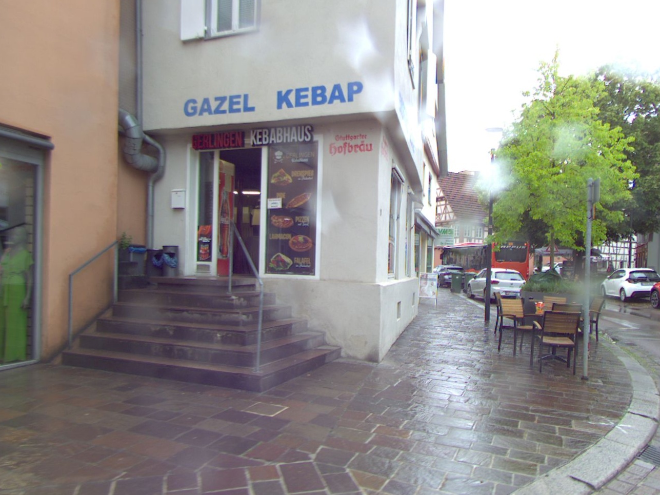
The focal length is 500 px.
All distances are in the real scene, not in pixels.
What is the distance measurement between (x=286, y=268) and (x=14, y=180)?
6266mm

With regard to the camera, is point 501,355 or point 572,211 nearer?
point 501,355

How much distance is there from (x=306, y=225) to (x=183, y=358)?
2.76 metres

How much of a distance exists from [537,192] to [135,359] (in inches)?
345

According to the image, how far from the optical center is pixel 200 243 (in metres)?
8.82

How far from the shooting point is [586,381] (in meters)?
8.27

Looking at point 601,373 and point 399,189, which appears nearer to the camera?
point 601,373

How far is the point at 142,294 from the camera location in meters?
7.53

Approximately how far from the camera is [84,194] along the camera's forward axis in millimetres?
7221

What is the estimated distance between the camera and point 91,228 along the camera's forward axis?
24.1ft

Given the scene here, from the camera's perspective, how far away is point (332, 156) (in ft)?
25.2

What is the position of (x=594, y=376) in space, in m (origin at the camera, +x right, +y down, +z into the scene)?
(4.44, 2.08, 8.27)

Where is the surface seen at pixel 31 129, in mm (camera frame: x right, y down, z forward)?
(-3734, -1405, 6508)

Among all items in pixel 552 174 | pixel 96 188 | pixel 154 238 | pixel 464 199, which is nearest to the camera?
pixel 96 188

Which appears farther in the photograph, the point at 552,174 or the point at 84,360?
the point at 552,174

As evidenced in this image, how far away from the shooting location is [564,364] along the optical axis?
27.4 feet

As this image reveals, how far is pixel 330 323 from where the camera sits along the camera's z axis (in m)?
7.52

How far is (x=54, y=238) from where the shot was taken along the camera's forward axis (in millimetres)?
6797

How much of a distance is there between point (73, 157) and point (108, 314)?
7.06ft

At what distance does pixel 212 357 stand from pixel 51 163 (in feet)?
10.9

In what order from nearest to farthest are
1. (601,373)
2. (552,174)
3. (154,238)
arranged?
(601,373), (154,238), (552,174)

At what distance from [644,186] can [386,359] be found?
2458 centimetres

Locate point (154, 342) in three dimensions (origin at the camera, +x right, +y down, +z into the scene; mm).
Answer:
(-2182, 1144, 6303)
